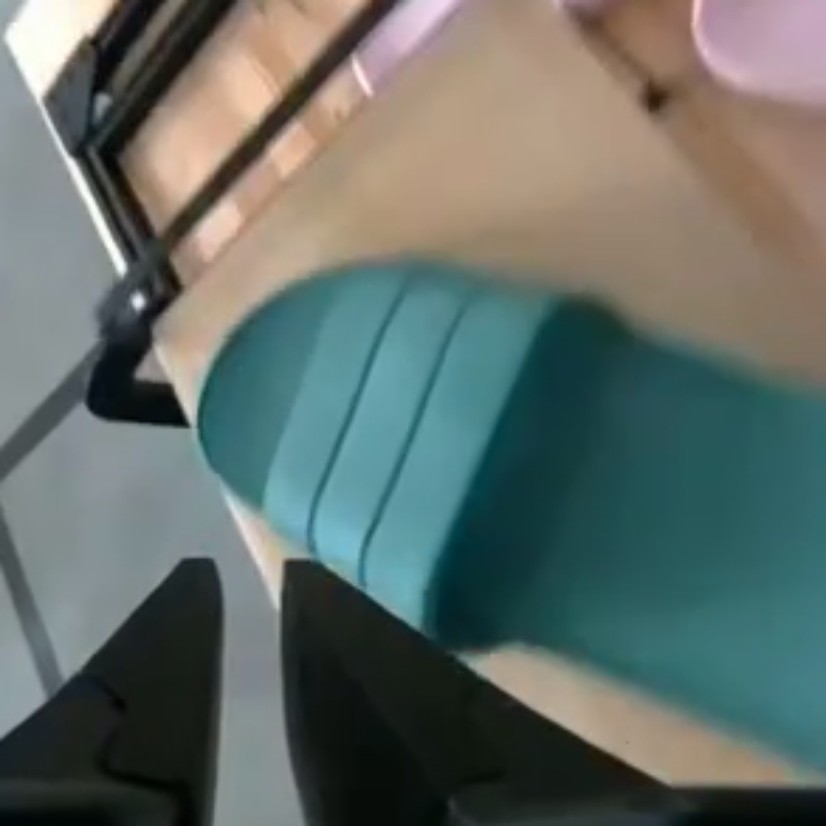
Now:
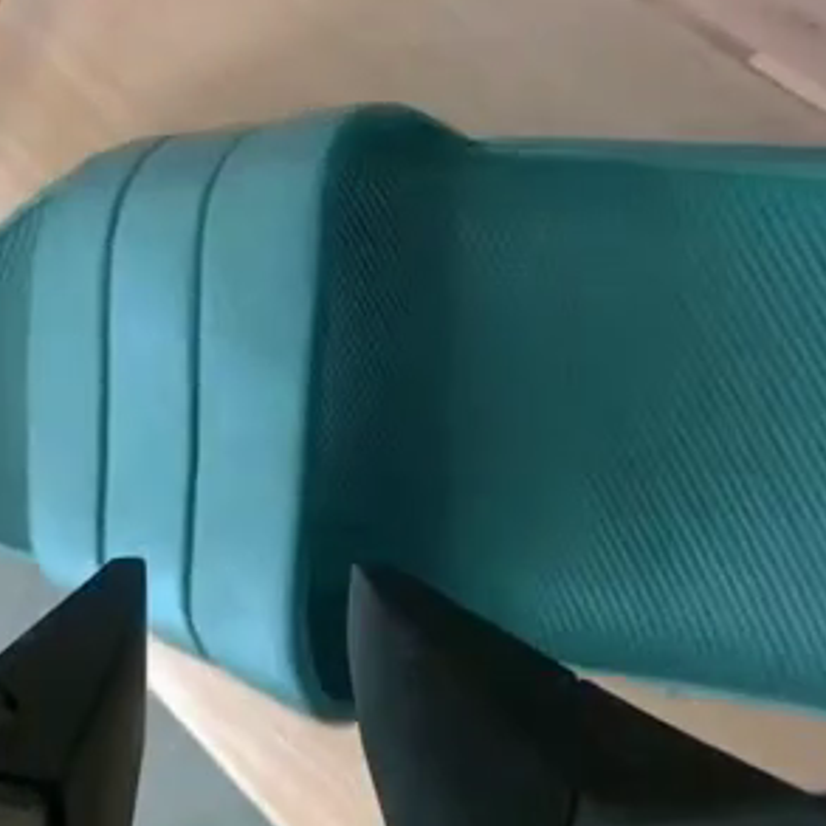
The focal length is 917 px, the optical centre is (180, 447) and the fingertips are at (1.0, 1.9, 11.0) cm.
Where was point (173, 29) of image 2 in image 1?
[465, 187]
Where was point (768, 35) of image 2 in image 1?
out of view
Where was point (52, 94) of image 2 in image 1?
[361, 202]
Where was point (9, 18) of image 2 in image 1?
[345, 145]
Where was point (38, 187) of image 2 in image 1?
[336, 259]
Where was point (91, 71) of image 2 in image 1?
[397, 192]
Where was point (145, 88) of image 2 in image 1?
[436, 217]
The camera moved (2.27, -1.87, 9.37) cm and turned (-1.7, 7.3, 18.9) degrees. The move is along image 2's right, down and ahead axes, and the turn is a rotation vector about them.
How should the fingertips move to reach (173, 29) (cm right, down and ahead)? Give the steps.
Match in image 1: (465, 187)
Lens distortion: small
Without the rotation = (465, 187) rotated by (1.7, -7.3, -18.9) degrees = (244, 106)
Disparity in y = 106 − 29 = 77 px
Pixels from centre = 106 − 447 = -341 px
Depth = (focal length × move down − pixels from centre × move ahead) ÷ disparity = (917 × (-1.87) − (-341) × 9.37) ÷ 77 = (-1714.79 − (-3195.17)) ÷ 77 = 1480.38 ÷ 77 = 19.2 cm
Right of the camera = (x − centre x) × depth ÷ focal length = (173 − 180) × 19.2 ÷ 917 = -0.1 cm
Down from the camera = (y − centre y) × depth ÷ focal length = (29 − 447) × 19.2 ÷ 917 = -8.8 cm
Offset = (right, down, depth) − fingertips = (-0.1, -8.8, 19.2) − (1.0, 1.9, 11.0) = (-1.1, -10.7, 8.2) cm
Would the fingertips close on that exact spot? no
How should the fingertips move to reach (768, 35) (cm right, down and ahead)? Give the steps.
Match in image 1: out of view, so can't triangulate
Estimated depth ≈ 25.6 cm
Right of the camera ≈ 16.7 cm
Down from the camera ≈ -11.7 cm
Offset = (right, down, depth) − fingertips = (16.7, -11.7, 25.6) − (1.0, 1.9, 11.0) = (15.7, -13.6, 14.6) cm
Would the fingertips close on that exact spot? no
